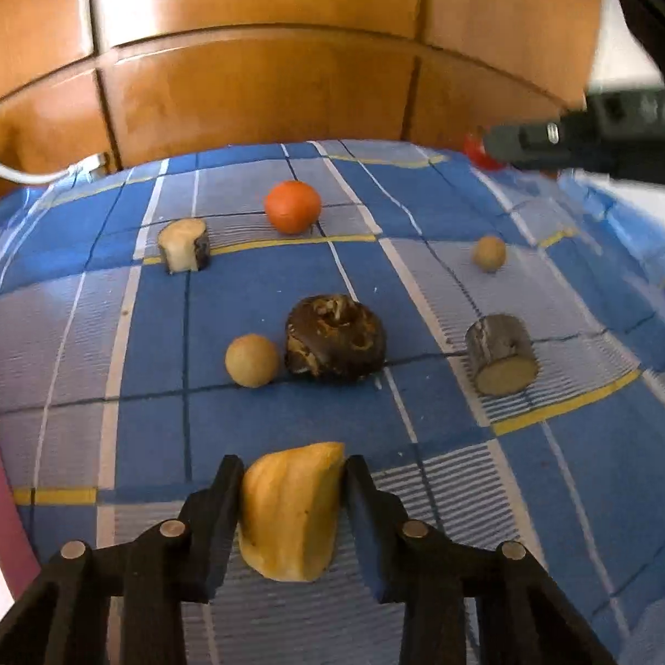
The dark brown wrinkled fruit at (335, 338) is the goal; which way does the yellow fruit at (289, 504) move relative to the camera: farther or closer?
Farther.

Horizontal direction for moving the yellow fruit at (289, 504) to the cloth at (119, 410)? (left/right)
Left.

Someone wants to drag the cloth at (119, 410) to the dark brown wrinkled fruit at (335, 338). Do they drag it right or left in the picture?
Right.

Does the dark brown wrinkled fruit at (335, 338) have a width smaller than 0.067 meters? Reply YES or NO.
YES.

Tell me whether the yellow fruit at (289, 504) needs to go down or up in the image to reach the dark brown wrinkled fruit at (335, 338).
Up.

